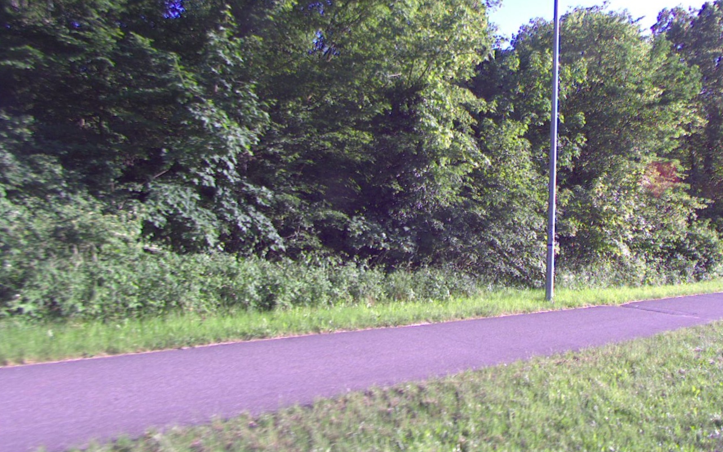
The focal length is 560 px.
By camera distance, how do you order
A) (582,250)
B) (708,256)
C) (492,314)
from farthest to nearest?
(708,256) > (582,250) > (492,314)

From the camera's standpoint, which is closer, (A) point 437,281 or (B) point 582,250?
(A) point 437,281

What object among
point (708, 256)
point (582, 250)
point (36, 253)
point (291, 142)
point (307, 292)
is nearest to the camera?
point (36, 253)

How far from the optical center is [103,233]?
8120 mm

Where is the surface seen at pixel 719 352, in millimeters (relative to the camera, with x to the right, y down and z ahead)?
(5228, 1776, 7865)

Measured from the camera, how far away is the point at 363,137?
1512 cm

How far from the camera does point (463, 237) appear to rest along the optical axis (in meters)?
13.6

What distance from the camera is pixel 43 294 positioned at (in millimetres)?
7614

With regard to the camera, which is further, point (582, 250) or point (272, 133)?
point (582, 250)

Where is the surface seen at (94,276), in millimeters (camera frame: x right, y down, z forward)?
(-3773, 700, 8074)

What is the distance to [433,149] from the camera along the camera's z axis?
509 inches

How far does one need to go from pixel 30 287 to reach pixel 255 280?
11.3ft

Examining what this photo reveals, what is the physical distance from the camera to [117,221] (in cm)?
974

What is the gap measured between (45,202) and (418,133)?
7.07 meters

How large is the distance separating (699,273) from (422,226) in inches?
590

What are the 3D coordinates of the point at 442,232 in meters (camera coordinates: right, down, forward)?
(1.90, 0.16, 13.04)

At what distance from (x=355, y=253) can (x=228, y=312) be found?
5.29 m

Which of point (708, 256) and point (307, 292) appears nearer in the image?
point (307, 292)

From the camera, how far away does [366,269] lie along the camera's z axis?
1150cm

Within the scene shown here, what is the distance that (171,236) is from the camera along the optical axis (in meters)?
10.8

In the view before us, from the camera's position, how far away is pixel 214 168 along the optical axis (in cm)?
1075

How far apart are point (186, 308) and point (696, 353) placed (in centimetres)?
749

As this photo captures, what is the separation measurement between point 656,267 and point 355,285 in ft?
48.4
